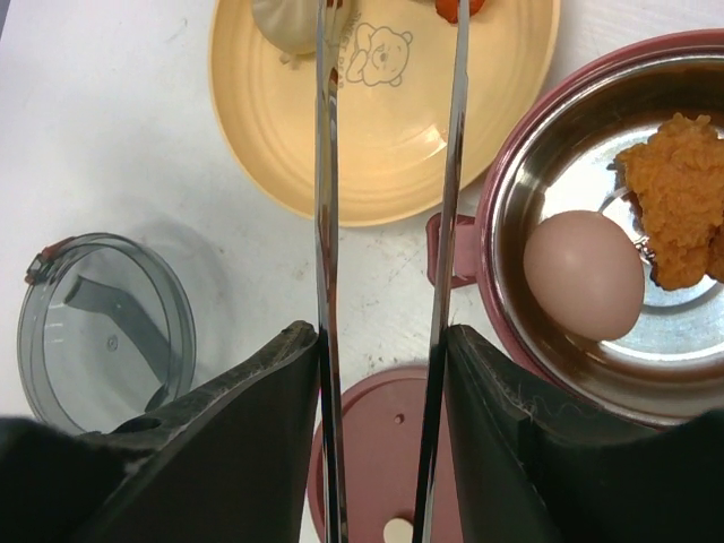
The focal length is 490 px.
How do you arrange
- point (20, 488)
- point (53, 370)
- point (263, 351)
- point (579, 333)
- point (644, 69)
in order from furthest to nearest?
point (53, 370), point (579, 333), point (644, 69), point (263, 351), point (20, 488)

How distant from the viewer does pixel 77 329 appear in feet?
1.237

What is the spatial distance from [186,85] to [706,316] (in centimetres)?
34.0

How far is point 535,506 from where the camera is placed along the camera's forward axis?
0.196 ft

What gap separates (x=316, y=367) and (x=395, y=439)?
16.4 centimetres

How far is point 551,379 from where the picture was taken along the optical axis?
191 mm

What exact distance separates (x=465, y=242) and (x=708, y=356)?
0.414 ft

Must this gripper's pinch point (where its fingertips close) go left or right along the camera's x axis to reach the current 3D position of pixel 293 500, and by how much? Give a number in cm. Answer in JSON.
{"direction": "left", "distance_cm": 2.1}

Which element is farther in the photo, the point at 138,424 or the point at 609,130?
the point at 609,130

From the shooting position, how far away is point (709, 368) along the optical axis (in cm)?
20.5

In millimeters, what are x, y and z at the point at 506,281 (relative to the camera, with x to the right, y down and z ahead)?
(60, 4, 202)

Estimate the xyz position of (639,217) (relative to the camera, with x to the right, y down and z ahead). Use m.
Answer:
(0.130, -0.025, 0.221)

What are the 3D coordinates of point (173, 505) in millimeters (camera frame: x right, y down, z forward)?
(-20, 25, 54)

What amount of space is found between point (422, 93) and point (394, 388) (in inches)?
6.47

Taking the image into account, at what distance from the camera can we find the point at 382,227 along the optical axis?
0.927 feet

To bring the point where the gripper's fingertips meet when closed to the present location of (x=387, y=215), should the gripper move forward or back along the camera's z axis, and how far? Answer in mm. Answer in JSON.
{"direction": "forward", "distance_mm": 106}

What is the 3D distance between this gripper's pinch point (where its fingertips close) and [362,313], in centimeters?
14.1

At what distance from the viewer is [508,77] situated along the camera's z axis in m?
0.238

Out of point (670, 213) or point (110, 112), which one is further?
point (110, 112)

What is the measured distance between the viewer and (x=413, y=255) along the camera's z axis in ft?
0.900

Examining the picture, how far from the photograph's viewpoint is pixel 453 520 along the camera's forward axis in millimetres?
266

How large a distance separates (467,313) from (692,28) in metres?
0.169

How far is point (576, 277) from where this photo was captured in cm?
19.8

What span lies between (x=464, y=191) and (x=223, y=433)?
212 mm

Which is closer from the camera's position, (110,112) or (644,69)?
(644,69)

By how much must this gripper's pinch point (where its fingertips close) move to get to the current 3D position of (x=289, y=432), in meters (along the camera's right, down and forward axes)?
(-0.021, 0.016, -0.044)

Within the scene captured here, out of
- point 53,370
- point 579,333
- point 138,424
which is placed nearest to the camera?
point 138,424
